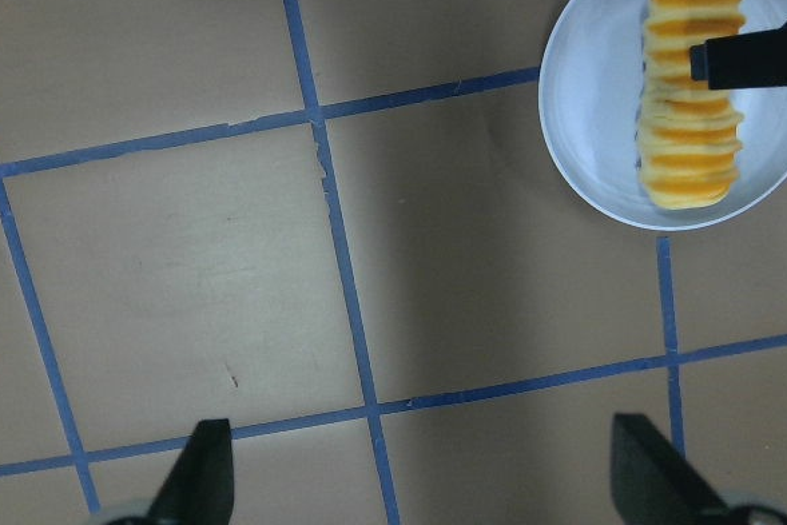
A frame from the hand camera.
**Question:** Estimate the left/right move needed to align the gripper with the white bowl seen at (589, 84).
**Answer:** 142 mm right.

**Question:** Teleop check — nudging the hand 500 mm forward, would it still be short of the white bowl seen at (589, 84)? Yes or no?
**Answer:** no

